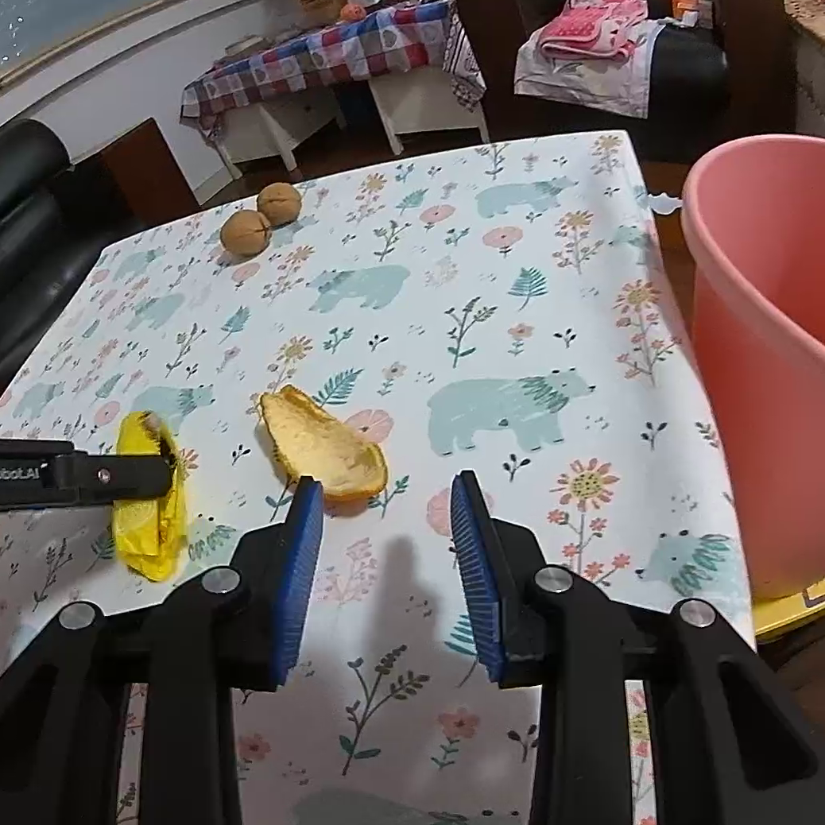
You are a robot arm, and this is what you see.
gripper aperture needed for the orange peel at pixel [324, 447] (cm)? 3.2 centimetres.
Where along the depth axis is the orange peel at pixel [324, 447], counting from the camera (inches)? 7.4 inches.
